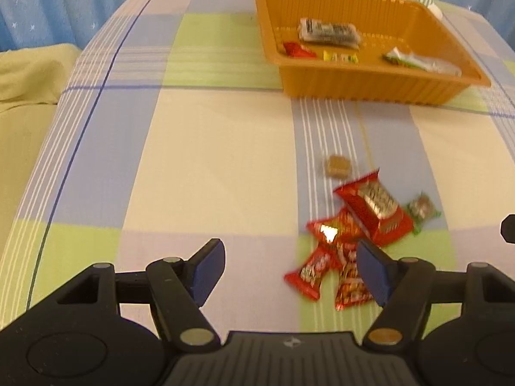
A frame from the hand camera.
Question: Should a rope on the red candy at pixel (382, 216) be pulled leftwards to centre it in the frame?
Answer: yes

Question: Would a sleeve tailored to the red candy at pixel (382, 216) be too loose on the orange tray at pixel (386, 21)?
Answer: no

